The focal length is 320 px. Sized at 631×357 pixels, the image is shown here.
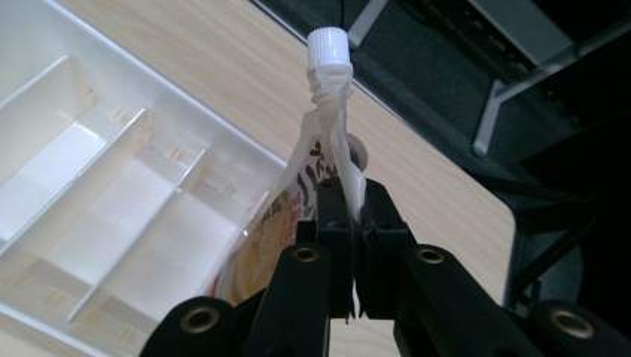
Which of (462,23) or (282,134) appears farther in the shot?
(462,23)

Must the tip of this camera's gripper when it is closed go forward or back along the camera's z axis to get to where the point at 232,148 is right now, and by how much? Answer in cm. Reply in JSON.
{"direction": "forward", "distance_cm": 10.6}

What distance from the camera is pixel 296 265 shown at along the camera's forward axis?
0.066 m

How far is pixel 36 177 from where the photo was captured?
0.229 metres

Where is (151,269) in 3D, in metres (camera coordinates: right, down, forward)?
(-0.122, 0.068, 0.240)

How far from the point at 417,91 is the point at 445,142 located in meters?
0.268

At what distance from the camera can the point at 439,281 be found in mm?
61

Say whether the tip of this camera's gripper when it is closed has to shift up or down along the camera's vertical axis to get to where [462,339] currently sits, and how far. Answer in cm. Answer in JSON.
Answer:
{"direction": "down", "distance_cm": 1.8}

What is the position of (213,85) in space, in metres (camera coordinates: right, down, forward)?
(-0.096, -0.088, 0.306)

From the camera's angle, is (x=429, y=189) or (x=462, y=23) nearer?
(x=429, y=189)

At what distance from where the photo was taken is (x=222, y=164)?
0.795 feet

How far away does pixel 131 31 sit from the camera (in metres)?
0.287

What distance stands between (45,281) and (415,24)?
1.798m

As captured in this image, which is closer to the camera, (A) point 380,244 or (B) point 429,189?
(A) point 380,244

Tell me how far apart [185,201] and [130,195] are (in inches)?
1.58

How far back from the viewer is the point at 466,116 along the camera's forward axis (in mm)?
1588

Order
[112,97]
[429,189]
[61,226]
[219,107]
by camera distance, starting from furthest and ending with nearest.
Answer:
[429,189] > [219,107] > [112,97] > [61,226]

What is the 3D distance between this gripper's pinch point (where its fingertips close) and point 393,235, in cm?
4.0

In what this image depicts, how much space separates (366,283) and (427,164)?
34.1 centimetres

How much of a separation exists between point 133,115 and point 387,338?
0.957ft

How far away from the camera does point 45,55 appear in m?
0.210

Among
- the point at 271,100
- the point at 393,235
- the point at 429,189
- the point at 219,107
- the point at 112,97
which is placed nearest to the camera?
the point at 393,235

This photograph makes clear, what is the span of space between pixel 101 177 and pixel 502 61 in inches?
84.73

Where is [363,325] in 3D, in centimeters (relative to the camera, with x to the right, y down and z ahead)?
(4.5, 13.6, 29.8)

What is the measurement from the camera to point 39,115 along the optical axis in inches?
8.24

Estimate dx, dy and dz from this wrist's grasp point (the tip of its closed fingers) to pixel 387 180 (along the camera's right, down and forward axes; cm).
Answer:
(7.2, -0.4, 24.7)

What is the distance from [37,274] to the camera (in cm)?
21.3
